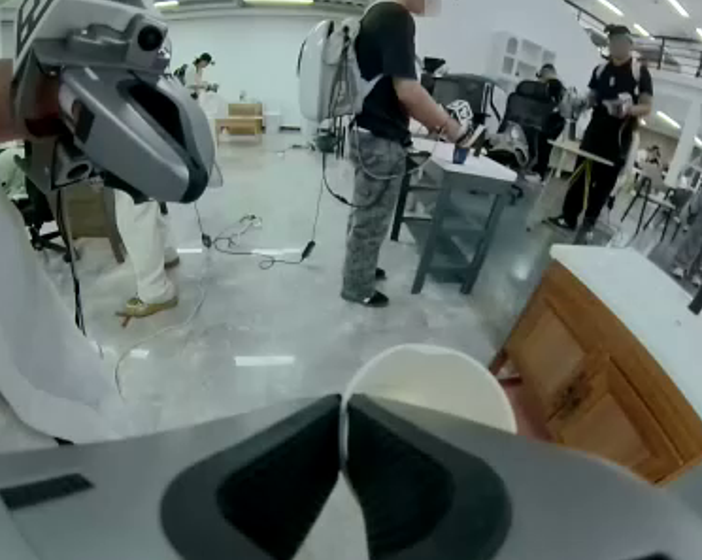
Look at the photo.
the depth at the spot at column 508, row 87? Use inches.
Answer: About 96.5 in.
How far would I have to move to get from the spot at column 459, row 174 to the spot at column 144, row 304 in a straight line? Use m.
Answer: Somewhere around 1.683 m.
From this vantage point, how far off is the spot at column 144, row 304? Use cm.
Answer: Somewhere near 127.1 cm.
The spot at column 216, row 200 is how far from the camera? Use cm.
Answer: 235.9 cm or so.
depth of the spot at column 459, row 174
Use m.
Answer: Estimated at 1.226 m.
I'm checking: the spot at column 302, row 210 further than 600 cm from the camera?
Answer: No
